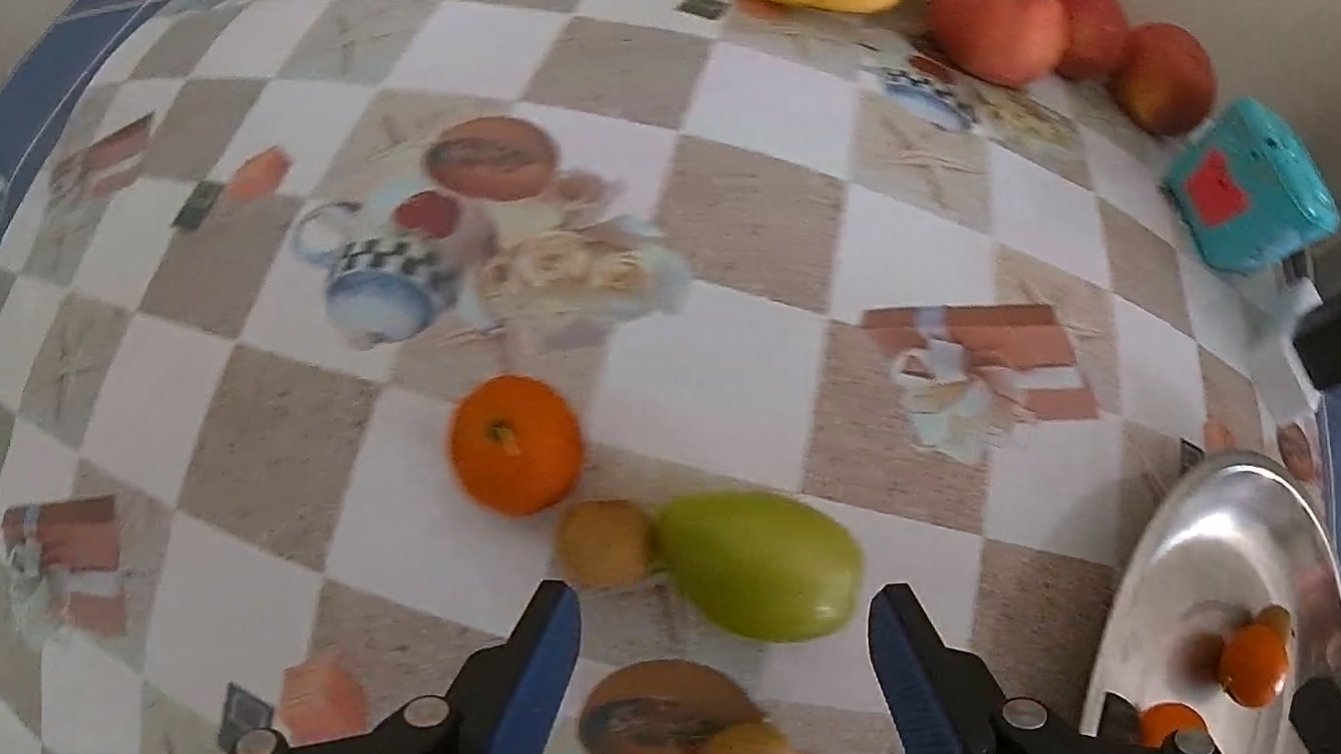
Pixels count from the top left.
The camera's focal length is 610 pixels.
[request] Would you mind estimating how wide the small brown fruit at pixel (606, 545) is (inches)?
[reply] about 1.0 inches
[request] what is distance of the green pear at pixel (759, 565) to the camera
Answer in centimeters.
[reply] about 14.2 centimeters
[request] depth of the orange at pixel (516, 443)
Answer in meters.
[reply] about 0.145 meters
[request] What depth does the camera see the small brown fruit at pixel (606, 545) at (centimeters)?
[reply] about 14.8 centimeters
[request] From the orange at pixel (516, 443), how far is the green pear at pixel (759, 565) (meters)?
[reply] about 0.066 meters
